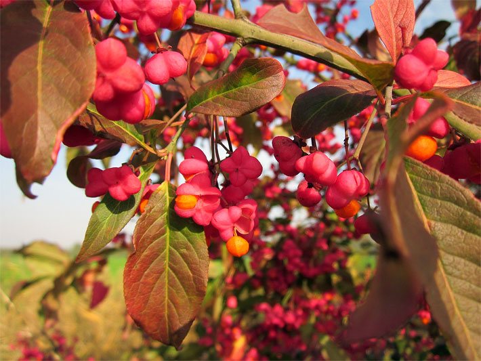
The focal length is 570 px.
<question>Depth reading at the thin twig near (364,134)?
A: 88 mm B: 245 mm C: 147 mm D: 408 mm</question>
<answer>C</answer>
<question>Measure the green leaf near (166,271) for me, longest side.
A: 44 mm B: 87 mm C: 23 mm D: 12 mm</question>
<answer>A</answer>
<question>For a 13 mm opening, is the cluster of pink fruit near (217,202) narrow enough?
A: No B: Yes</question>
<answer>A</answer>
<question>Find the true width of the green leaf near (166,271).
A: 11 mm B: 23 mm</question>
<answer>B</answer>
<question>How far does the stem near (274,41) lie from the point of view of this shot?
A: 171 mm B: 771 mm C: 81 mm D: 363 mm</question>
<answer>A</answer>
